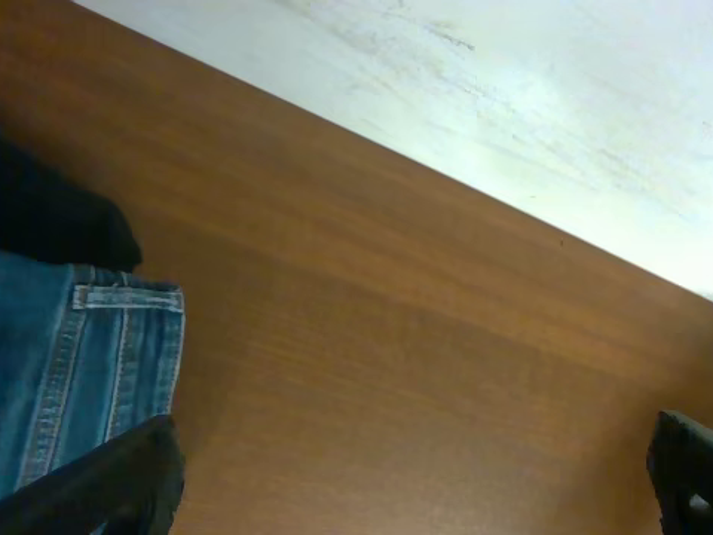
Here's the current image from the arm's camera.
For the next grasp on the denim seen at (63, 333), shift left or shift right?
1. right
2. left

2

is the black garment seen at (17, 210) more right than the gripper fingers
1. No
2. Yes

1

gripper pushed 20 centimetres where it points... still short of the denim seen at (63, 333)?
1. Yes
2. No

2

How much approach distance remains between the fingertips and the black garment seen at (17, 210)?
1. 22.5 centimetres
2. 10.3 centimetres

1

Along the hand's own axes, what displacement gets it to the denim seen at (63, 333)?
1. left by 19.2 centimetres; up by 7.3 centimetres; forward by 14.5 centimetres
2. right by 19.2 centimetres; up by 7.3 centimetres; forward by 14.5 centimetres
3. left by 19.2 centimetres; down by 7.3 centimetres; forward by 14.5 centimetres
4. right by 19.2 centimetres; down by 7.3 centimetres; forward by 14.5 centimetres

3

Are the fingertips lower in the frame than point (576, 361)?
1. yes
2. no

1

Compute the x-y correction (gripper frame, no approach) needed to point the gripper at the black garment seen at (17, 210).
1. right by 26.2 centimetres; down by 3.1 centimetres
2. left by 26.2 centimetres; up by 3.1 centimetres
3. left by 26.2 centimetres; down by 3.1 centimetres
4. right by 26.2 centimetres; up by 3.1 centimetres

3

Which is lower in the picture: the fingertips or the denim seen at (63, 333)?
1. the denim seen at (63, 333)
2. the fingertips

2

